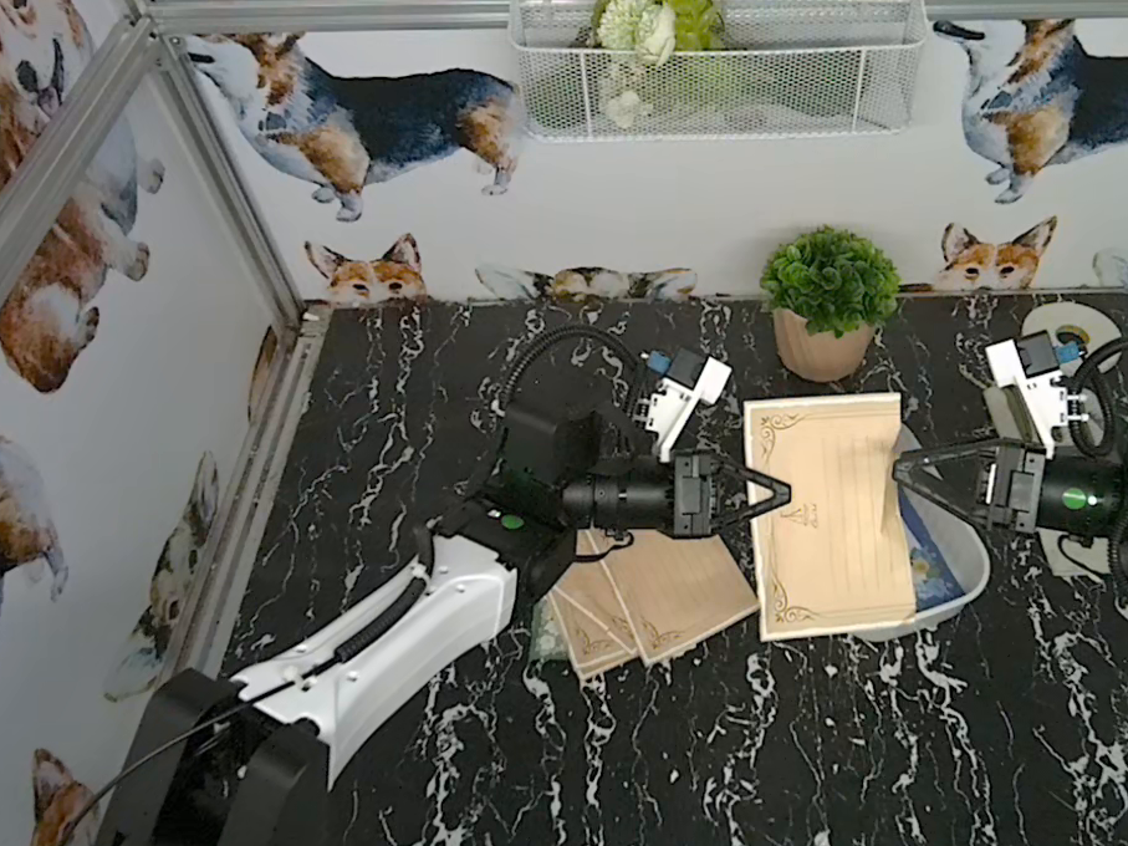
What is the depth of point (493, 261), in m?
1.228
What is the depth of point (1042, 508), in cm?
66.1
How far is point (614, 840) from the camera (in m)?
0.820
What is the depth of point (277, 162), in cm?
110.0
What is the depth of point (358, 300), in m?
1.258
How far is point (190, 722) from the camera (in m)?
0.441
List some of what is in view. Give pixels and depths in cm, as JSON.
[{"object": "artificial fern and flower", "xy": [639, 25], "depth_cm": 83.7}]
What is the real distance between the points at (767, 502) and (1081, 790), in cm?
41.9
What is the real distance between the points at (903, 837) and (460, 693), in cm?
43.1
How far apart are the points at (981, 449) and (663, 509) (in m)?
0.232
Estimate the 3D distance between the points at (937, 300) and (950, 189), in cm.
17.0
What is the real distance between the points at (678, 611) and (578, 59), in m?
0.543
